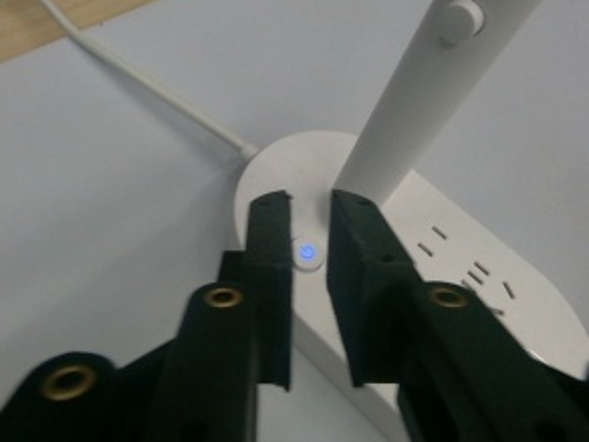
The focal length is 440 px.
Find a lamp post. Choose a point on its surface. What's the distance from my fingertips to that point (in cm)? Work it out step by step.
Where the fingertips would meet: pixel (305, 229), depth ≈ 11.4 cm
Lamp post: pixel (416, 87), depth ≈ 12.1 cm
Ahead = object depth − fingertip depth = 12.1 − 11.4 = 0.7 cm
Right of the fingertips ≈ 3.1 cm
Down from the fingertips ≈ -3.9 cm
Distance = √(ahead² + right² + down²) = √(0.7² + 3.1² + (-3.9)²) = 5.0 cm
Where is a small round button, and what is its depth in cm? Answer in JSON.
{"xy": [305, 253], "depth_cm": 18.6}
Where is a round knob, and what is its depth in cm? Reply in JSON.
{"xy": [458, 21], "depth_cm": 10.0}
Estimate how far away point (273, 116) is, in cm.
26.3
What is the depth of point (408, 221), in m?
0.204
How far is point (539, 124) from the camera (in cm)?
29.4
